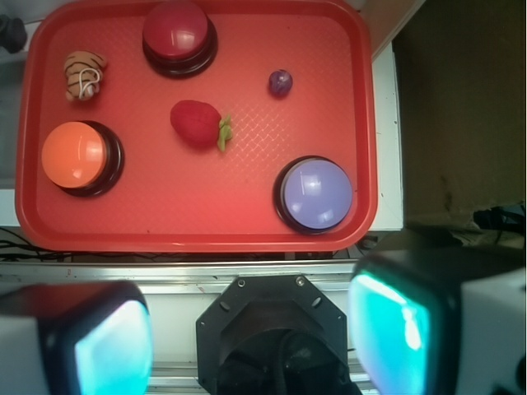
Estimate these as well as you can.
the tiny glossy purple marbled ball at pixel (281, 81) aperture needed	23 mm
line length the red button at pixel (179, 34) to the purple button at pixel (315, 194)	203 mm
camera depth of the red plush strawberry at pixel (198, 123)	259 mm
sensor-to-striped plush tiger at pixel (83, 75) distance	263 mm
